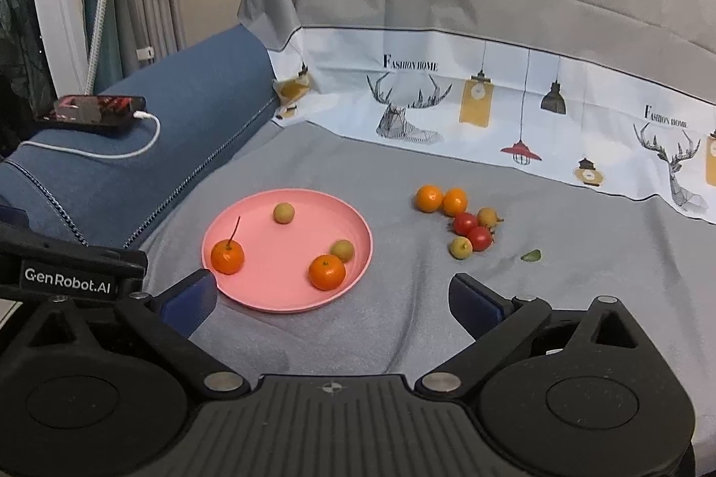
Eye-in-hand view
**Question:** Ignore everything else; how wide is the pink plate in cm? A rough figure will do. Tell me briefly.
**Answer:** The pink plate: about 20 cm.

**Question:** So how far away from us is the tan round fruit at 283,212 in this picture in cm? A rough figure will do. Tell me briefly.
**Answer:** 47 cm, roughly.

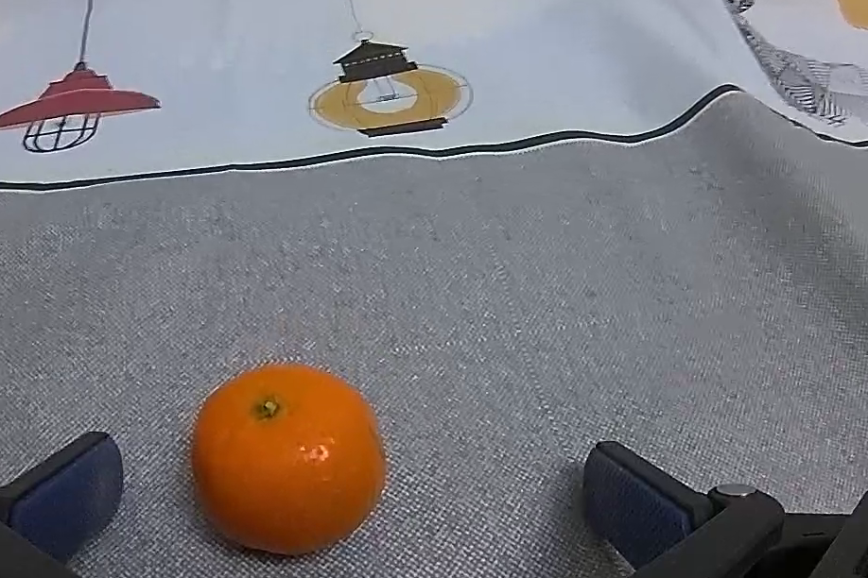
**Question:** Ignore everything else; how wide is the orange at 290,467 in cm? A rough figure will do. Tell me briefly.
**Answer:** The orange at 290,467: about 4 cm.

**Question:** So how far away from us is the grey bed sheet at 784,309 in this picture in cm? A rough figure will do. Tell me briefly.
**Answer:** 18 cm, roughly.

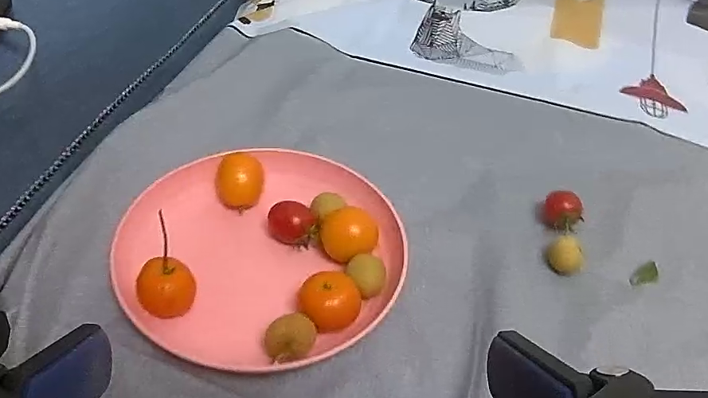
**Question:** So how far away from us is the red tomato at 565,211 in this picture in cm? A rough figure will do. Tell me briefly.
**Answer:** 42 cm, roughly.

